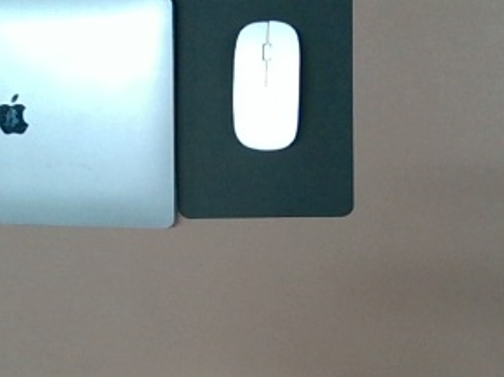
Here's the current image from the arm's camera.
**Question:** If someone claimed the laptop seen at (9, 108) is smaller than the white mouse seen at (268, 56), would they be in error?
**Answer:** yes

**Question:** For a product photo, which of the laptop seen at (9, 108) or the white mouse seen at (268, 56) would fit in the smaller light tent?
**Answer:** the white mouse

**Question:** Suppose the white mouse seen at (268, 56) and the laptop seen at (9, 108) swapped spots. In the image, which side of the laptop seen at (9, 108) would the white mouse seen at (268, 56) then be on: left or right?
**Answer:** left

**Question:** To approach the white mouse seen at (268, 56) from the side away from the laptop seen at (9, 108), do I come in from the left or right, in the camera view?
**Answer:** right

